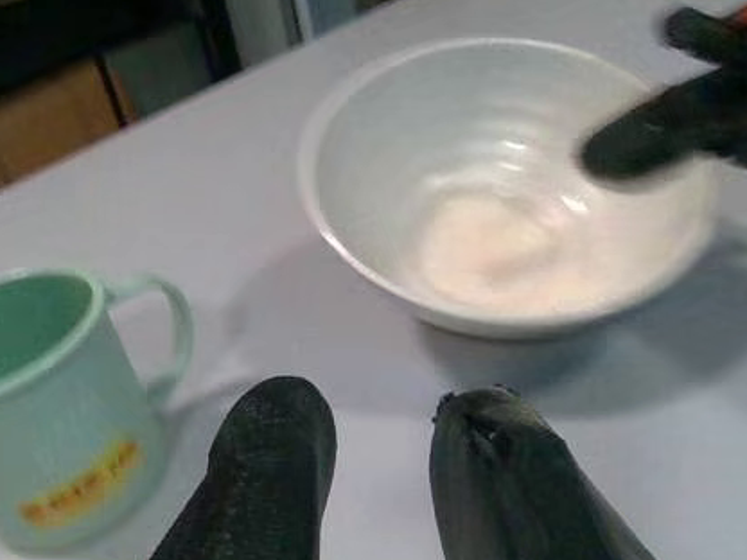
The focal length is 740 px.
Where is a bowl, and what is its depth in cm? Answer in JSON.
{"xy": [500, 191], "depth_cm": 35.0}
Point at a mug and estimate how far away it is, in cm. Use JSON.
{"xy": [31, 401], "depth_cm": 23.8}
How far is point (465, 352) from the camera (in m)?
0.32
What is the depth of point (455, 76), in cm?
33.5
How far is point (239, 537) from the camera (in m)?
0.06
